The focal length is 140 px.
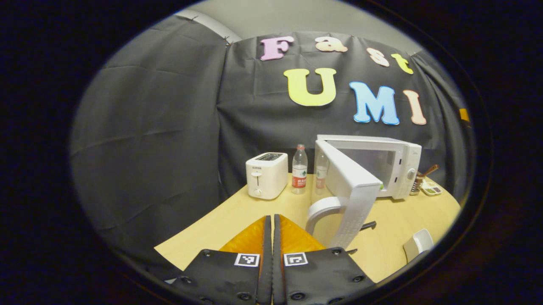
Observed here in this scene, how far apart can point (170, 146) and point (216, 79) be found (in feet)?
2.13

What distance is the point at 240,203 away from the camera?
512mm

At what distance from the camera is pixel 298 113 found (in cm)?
78.1

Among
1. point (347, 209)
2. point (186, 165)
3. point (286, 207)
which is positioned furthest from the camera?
point (186, 165)

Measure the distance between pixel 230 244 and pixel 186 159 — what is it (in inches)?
29.09

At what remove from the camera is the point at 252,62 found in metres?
0.82

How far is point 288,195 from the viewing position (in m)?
0.57

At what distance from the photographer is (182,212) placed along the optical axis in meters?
0.60

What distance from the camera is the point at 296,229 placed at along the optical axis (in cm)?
11.0

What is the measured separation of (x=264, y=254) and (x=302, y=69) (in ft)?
3.35

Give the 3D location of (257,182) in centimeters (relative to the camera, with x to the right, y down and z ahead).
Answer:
(-5.7, 12.6, 52.5)

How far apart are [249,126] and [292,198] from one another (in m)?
0.57

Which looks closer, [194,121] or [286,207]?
[286,207]

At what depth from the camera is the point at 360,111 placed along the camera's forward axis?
26.91 inches

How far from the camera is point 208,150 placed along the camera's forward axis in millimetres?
814

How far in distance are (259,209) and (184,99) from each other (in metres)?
0.77

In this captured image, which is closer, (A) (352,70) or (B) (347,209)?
(B) (347,209)

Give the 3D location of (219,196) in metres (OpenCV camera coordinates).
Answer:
(-0.397, 0.363, 0.946)

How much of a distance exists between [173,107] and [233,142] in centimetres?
49.4

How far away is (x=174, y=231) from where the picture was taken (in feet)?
1.71

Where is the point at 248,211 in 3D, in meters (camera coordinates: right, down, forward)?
(-0.083, 0.235, 0.450)

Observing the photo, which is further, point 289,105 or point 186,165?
point 289,105

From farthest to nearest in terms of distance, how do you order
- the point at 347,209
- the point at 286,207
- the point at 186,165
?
1. the point at 186,165
2. the point at 286,207
3. the point at 347,209
